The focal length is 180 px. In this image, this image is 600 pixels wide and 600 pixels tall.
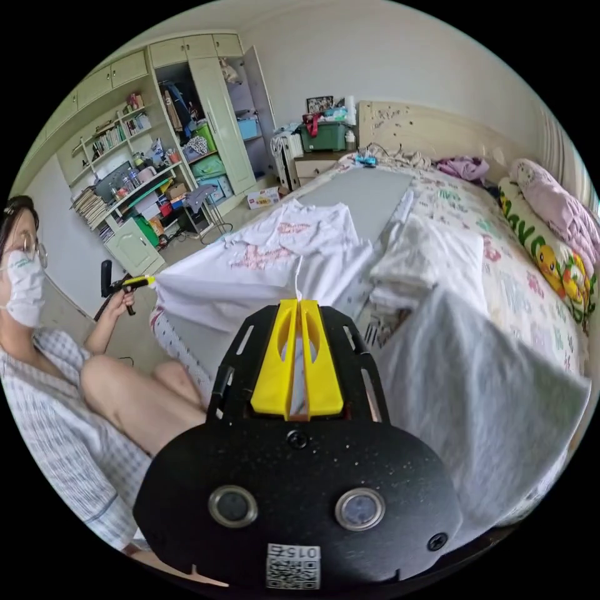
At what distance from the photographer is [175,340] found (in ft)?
1.305

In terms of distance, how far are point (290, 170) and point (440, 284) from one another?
2063 millimetres

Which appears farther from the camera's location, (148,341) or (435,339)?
(148,341)

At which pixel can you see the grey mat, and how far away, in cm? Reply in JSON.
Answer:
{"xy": [369, 191], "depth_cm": 71.0}

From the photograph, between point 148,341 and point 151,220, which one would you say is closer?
point 148,341

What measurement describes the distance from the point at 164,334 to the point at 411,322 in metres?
0.591

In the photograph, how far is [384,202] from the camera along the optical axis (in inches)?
24.62

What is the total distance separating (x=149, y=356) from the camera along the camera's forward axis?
1.007 meters

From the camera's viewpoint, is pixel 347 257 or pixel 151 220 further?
pixel 151 220

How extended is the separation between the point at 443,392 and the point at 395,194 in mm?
878

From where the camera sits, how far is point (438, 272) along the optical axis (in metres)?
0.276

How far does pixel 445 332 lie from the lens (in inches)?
6.75

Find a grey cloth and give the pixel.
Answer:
(494,388)

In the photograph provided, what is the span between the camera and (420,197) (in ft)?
2.173

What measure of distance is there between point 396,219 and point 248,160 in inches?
92.36

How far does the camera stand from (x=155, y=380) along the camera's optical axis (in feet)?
1.014

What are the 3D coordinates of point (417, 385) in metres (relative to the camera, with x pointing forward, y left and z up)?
(0.156, -0.128, -0.088)

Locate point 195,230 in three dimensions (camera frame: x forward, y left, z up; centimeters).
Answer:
(173.4, 123.5, 87.0)

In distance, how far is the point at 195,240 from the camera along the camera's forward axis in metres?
1.774
